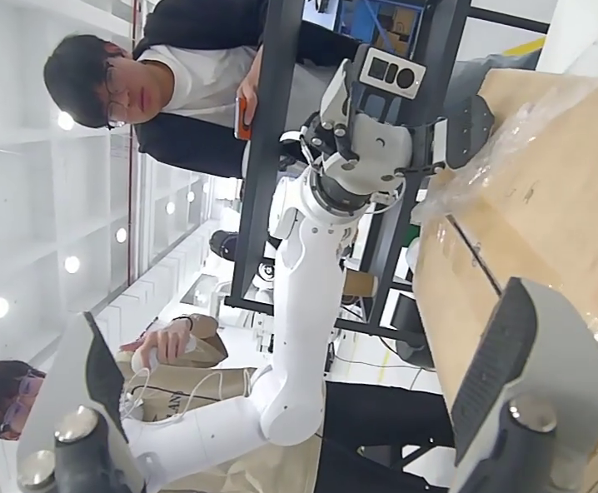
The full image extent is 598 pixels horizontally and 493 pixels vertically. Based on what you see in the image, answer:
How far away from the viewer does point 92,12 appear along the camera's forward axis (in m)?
4.359

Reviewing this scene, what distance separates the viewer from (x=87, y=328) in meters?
0.108

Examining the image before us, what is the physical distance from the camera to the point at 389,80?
389 millimetres

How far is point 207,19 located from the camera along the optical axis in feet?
3.101

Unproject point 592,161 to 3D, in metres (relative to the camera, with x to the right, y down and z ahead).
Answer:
(0.144, -0.041, 0.190)

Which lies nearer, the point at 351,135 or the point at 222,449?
the point at 351,135

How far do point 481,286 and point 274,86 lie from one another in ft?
2.301

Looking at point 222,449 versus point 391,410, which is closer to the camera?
point 222,449

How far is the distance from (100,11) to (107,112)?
4451mm

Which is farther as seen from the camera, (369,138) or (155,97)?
(155,97)

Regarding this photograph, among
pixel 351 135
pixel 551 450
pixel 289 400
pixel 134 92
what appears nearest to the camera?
pixel 551 450

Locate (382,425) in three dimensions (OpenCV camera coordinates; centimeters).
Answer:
(20.8, 46.7, 98.3)

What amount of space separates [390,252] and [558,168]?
2.075 ft

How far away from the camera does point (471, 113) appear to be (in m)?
0.315

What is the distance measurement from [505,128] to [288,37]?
29.10 inches

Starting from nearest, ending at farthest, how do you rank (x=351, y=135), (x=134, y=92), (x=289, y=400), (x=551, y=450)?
1. (x=551, y=450)
2. (x=351, y=135)
3. (x=289, y=400)
4. (x=134, y=92)

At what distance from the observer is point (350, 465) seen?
90.2cm

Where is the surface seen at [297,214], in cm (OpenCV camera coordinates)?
(-0.4, -2.9, 45.6)

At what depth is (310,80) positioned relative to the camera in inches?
42.29

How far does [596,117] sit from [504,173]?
0.082 meters

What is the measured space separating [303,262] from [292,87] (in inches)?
29.03

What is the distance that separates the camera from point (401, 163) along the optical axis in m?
0.352

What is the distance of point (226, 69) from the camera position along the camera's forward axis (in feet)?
3.220
